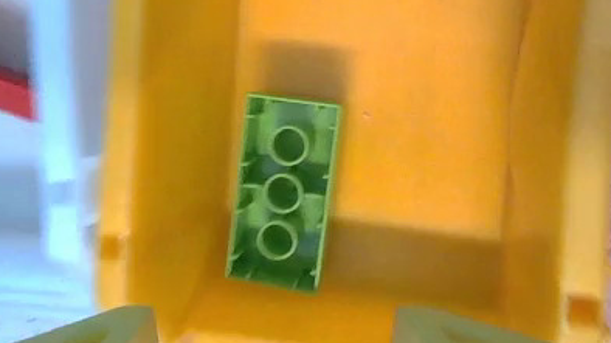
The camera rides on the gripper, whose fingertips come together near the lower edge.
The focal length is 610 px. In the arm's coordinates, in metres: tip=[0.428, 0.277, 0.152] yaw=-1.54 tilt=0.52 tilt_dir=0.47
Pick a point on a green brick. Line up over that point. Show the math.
Green brick: pixel (286, 190)
Where the gripper would land: (357, 210)
Offset right in the image ≈ -0.022 m
Offset up in the image ≈ 0.009 m
Image right, in the arm's axes = (cos(yaw), sin(yaw)) = (cos(-1.54), sin(-1.54)) = (0.031, -1.000)
Image up, in the arm's axes = (-sin(yaw), cos(yaw)) = (1.000, 0.031)
Move = offset right × image right + offset up × image up = -0.022 × (0.031, -1.000) + 0.009 × (1.000, 0.031) = (0.008, 0.022) m
Target = tip + move = (0.428, 0.277) + (0.008, 0.022) = (0.436, 0.299) m
Length of the move = √(0.008² + 0.022²) = 0.023 m
Lined up already (within 0.02 m)? 0.023 ≥ 0.02, so no
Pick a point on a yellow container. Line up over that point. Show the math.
Yellow container: pixel (573, 42)
Where the gripper would land: (357, 210)
Offset right in the image ≈ 0.056 m
Offset up in the image ≈ 0.049 m
Image right, in the arm's axes = (cos(yaw), sin(yaw)) = (cos(-1.54), sin(-1.54)) = (0.031, -1.000)
Image up, in the arm's axes = (-sin(yaw), cos(yaw)) = (1.000, 0.031)
Move = offset right × image right + offset up × image up = 0.056 × (0.031, -1.000) + 0.049 × (1.000, 0.031) = (0.051, -0.054) m
Target = tip + move = (0.428, 0.277) + (0.051, -0.054) = (0.479, 0.223) m
Length of the move = √(0.051² + (-0.054)²) = 0.074 m
Lined up already (within 0.02 m)? 0.074 ≥ 0.02, so no
